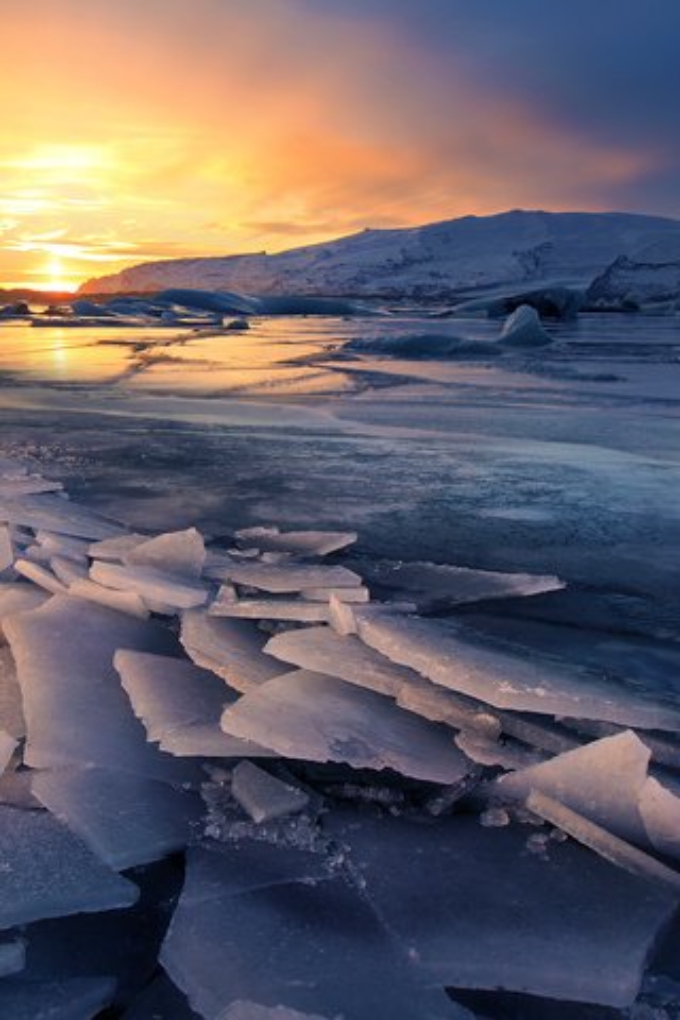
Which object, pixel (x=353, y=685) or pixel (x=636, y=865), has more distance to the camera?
pixel (x=353, y=685)

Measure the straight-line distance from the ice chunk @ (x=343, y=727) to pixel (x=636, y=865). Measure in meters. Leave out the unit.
0.73

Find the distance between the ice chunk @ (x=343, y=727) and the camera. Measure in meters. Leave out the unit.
3.35

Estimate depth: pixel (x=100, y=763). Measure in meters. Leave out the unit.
3.34

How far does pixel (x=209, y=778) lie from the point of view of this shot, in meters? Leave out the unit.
3.32

